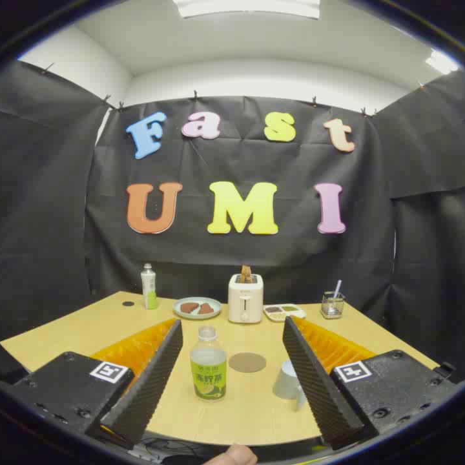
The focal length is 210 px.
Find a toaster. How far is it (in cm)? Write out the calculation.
Location: (246, 297)
Edges: (228, 298), (262, 298)
Size in the image = 262 - 228 = 34 px
Actual size: about 12.1 cm
Depth = focal length * actual size / size in the image = 210 * 12.1 / 34 = 74.7 cm
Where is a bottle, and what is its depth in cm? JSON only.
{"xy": [208, 365], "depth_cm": 25.8}
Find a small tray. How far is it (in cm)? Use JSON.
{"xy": [284, 312], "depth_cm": 76.5}
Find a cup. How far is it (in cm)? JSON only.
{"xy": [287, 380], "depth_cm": 27.4}
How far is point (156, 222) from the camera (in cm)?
102.5
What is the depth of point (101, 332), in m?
0.494
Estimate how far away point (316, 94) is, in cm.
103.2
